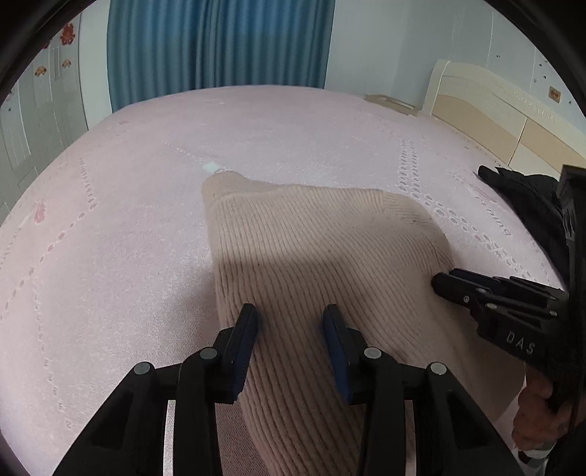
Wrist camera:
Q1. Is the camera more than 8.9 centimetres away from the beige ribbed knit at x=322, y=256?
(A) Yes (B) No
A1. (A)

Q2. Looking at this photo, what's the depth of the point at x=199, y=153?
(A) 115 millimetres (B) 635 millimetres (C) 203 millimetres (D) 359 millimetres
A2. (D)

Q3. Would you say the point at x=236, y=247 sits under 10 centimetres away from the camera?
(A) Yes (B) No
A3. (B)

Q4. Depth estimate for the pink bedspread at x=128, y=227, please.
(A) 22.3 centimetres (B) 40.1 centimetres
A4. (A)

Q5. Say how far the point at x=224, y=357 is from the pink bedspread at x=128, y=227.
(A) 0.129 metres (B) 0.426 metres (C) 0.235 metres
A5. (C)

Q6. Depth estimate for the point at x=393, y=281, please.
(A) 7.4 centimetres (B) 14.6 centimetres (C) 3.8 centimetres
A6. (B)

